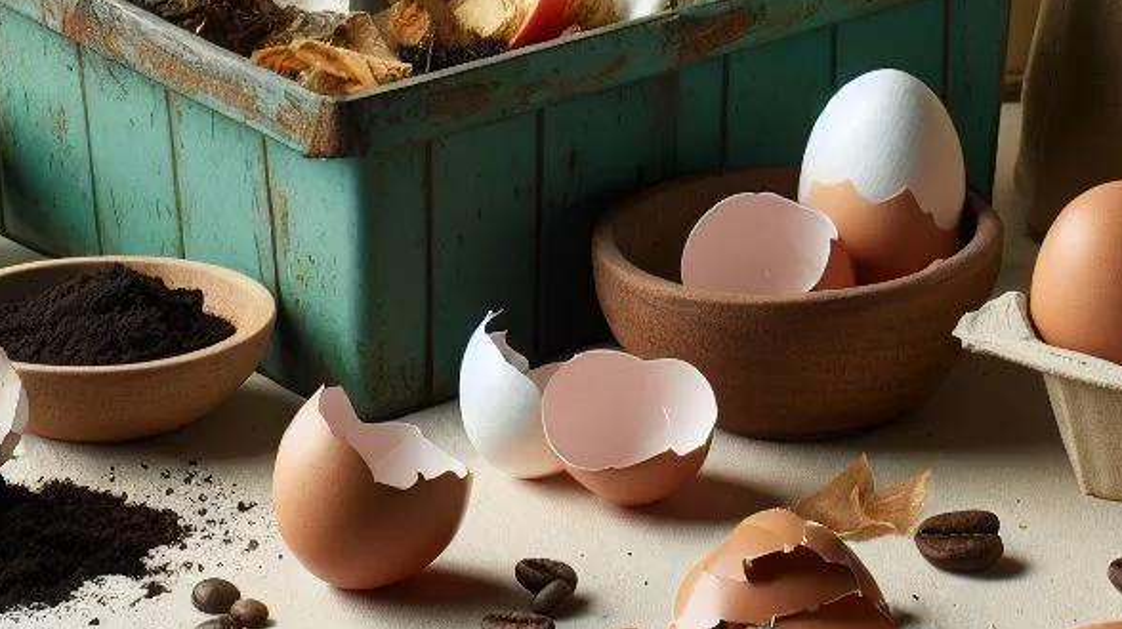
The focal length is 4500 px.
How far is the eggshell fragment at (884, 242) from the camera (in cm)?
119.1
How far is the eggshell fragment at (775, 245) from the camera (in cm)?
119.0
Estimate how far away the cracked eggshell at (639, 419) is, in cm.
114.9
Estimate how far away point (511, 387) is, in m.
1.159
